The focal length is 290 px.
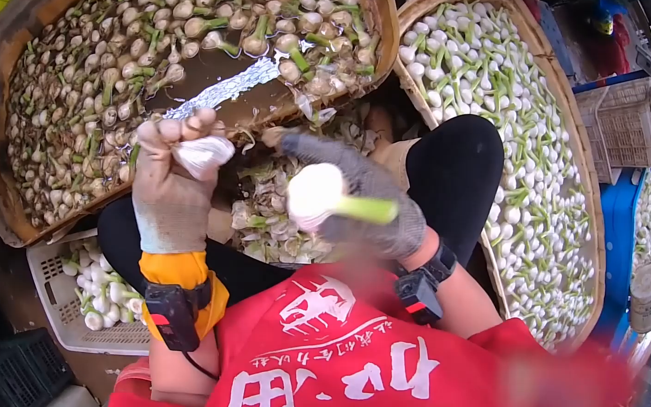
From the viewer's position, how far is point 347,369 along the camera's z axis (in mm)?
209

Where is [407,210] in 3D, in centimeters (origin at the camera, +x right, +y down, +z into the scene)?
(7.5, 0.7, 25.2)

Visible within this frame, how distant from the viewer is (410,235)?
250 millimetres

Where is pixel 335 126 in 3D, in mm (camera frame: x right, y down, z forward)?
(29, -202, 729)

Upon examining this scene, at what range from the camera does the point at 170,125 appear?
216 millimetres

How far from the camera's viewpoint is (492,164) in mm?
390

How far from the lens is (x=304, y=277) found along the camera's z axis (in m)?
0.331

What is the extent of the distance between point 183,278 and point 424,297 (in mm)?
231

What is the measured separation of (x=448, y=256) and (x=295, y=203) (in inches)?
6.94

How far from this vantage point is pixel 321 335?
251 millimetres

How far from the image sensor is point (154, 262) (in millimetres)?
227

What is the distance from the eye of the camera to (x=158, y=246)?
0.736ft

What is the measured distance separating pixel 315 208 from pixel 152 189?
141mm

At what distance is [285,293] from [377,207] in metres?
0.180

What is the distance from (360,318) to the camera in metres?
0.257

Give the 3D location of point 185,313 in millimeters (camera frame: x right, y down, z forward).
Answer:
(-121, 100, 217)
